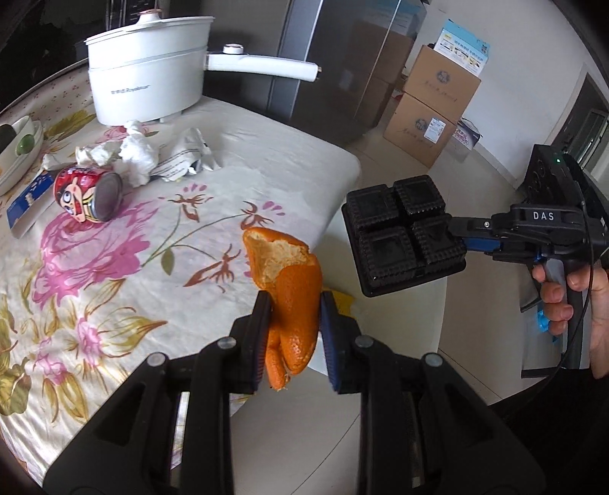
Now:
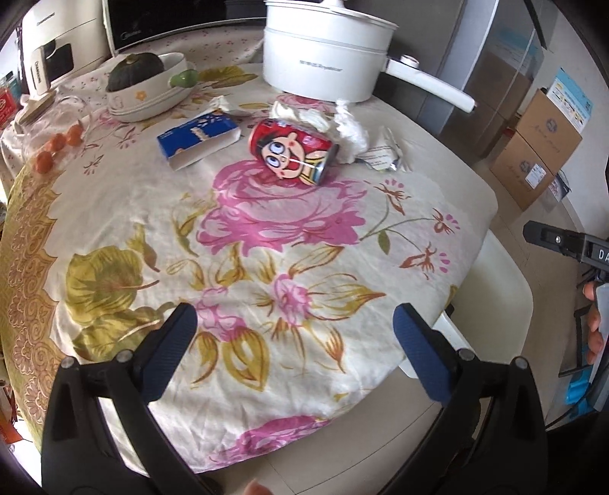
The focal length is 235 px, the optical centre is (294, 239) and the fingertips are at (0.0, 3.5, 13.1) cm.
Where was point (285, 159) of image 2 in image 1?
[73, 205]
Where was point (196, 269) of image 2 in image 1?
[34, 325]
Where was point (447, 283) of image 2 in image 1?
[254, 289]
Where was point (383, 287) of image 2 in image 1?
[163, 314]
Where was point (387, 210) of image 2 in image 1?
[177, 223]
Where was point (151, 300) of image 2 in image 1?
[17, 358]
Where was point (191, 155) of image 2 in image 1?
[27, 221]
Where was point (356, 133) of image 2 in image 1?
[136, 152]
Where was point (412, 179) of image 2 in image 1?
[221, 175]
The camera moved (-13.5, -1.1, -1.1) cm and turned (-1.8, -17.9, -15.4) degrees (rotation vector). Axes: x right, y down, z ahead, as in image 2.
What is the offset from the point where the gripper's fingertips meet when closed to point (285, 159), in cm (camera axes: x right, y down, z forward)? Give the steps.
Match in image 1: (73, 205)
Lens distortion: too large to triangulate
Estimated depth ≈ 21.4 cm
Right of the camera ≈ -0.8 cm
Down from the camera ≈ -7.7 cm
Offset = (right, down, depth) - fingertips = (-0.8, -7.7, 21.4) - (0.0, 3.5, 13.1) = (-0.8, -11.2, 8.3) cm
Between the fingers? no
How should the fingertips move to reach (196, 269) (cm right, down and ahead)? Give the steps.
Match in image 1: (34, 325)
Lens distortion: too large to triangulate
Estimated depth ≈ 18.6 cm
Right of the camera ≈ -8.3 cm
Down from the camera ≈ 2.5 cm
Offset = (right, down, depth) - fingertips = (-8.3, 2.5, 18.6) - (0.0, 3.5, 13.1) = (-8.3, -1.0, 5.5) cm
Between the fingers? no
